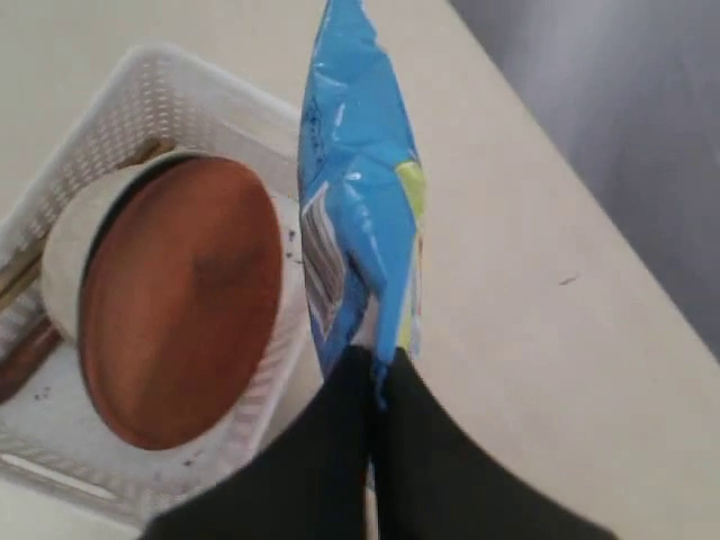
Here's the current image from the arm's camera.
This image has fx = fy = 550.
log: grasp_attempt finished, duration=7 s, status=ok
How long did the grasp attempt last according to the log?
The log says the grasp attempt lasted 7 s.

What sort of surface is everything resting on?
A plain, pale beige tabletop

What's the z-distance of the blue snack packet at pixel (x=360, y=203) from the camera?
10.8 cm.

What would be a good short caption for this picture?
Gripper holding a crumpled blue wrapper

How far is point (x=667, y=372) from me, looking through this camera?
44.3 cm.

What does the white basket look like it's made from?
Plastic

